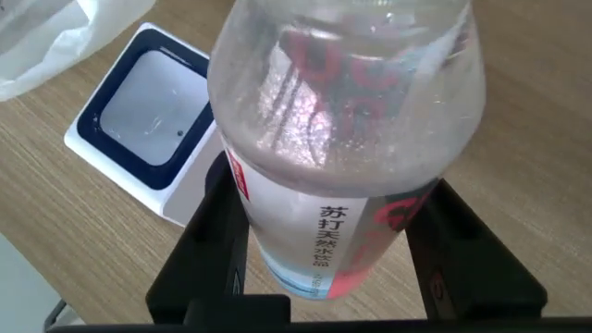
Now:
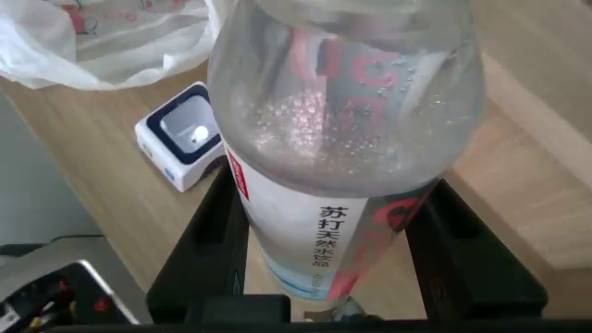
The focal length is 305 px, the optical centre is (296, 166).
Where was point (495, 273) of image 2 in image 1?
on the gripper
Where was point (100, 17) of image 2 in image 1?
out of view
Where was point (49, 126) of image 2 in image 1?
out of view
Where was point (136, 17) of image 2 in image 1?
out of view
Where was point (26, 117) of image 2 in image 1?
out of view
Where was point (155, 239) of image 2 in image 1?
hidden
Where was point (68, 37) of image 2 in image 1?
out of view
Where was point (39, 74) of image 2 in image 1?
out of view
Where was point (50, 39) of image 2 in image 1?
out of view
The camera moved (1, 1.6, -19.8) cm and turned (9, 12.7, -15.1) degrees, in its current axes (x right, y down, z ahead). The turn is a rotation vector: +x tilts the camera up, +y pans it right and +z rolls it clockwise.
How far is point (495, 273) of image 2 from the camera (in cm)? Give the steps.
Same point in image 1: it moves with the camera, so can't triangulate
Depth: about 7.0 cm
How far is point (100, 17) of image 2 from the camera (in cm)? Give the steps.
Same point in image 1: out of view, so can't triangulate
Depth: about 47.5 cm
